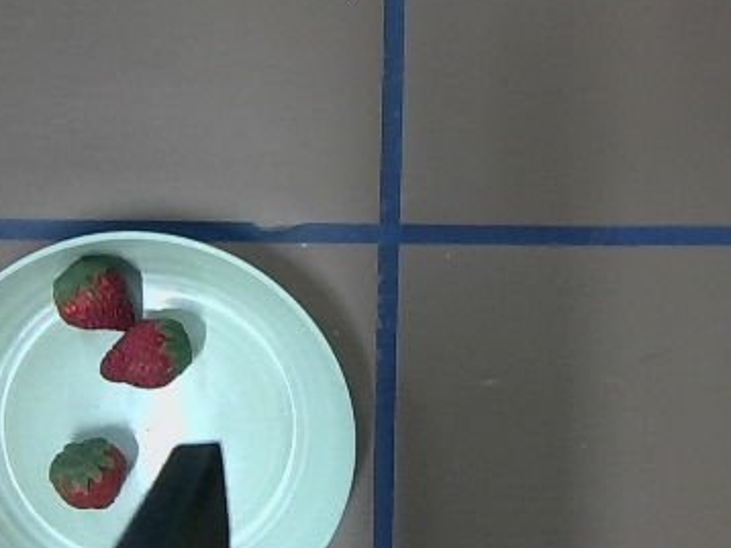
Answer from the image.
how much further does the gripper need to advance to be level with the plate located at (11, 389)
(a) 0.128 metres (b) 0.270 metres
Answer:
b
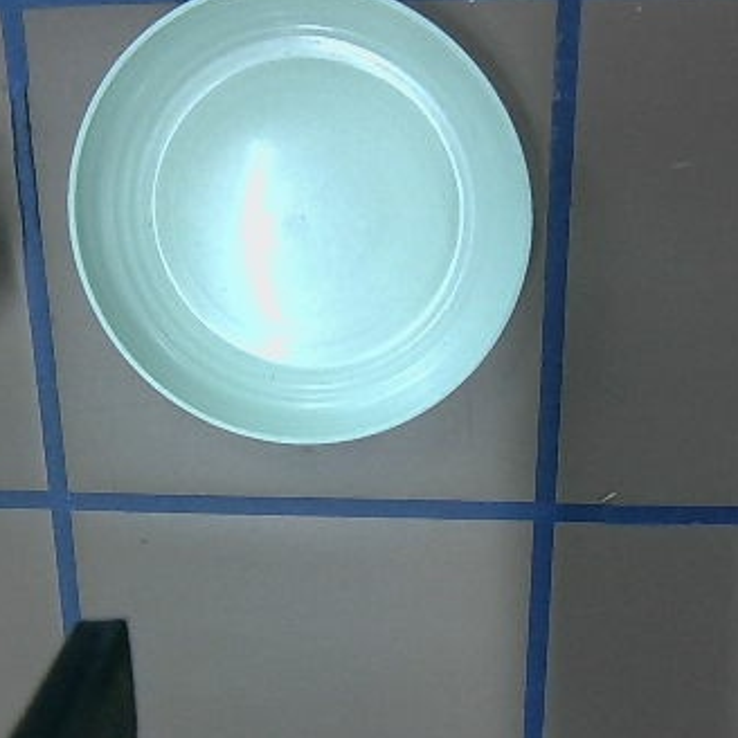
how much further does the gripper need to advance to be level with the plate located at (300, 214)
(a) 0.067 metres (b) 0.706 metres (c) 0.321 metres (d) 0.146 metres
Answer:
c
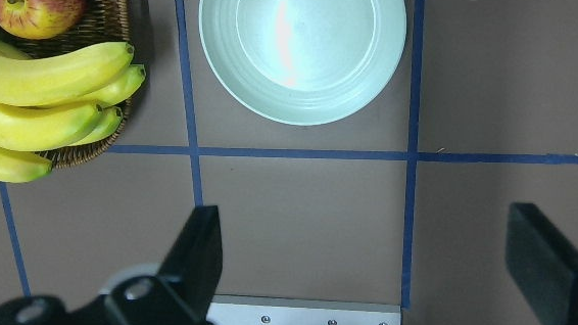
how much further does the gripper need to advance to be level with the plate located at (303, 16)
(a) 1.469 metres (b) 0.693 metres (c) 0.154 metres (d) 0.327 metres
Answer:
d
